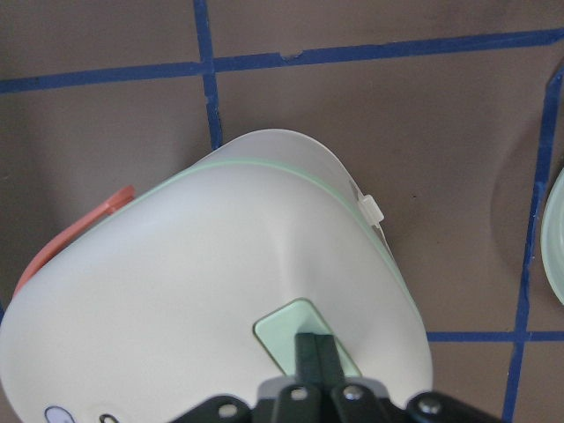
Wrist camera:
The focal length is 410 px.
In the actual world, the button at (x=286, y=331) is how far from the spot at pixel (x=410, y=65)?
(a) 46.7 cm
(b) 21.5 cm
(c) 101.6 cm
b
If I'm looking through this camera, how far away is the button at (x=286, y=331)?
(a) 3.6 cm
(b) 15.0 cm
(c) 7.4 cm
b
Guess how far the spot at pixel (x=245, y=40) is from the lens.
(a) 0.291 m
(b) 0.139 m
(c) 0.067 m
a
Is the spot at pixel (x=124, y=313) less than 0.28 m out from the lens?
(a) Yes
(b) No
a
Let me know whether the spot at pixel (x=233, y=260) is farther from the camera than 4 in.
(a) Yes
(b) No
a
